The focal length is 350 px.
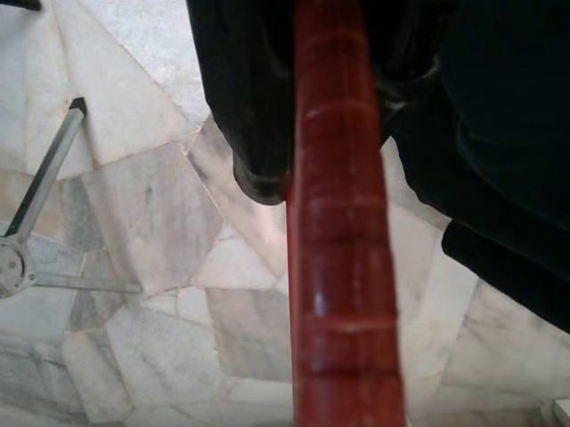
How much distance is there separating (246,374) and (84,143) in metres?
0.657

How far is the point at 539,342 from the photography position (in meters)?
0.857

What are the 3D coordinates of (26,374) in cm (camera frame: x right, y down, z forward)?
(-67.6, 40.7, 91.5)

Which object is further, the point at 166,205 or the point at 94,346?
the point at 94,346

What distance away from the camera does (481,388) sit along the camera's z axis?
89.4cm

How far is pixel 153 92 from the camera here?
702 millimetres

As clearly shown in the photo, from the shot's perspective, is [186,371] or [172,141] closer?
[172,141]

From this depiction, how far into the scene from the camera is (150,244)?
80.3 centimetres

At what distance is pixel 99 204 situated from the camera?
779 mm

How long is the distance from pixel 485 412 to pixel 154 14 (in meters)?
1.198

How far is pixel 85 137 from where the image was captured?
0.734 metres

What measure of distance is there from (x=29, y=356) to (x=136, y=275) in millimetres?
384

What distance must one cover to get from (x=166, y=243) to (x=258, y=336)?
0.314 meters

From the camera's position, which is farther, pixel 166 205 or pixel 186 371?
pixel 186 371

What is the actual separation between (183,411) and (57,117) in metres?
0.773

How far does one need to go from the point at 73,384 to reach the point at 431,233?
38.43 inches

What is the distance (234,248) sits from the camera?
31.38 inches

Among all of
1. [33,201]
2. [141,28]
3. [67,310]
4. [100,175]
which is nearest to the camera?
[33,201]

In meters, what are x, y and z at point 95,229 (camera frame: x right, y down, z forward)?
(-0.430, 0.023, 0.797)

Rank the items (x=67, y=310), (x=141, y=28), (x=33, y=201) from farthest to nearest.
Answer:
(x=67, y=310), (x=141, y=28), (x=33, y=201)

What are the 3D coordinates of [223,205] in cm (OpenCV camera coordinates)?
(-13.6, -3.0, 76.8)

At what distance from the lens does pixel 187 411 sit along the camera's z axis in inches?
36.64

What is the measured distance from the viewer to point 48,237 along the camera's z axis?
2.647 ft
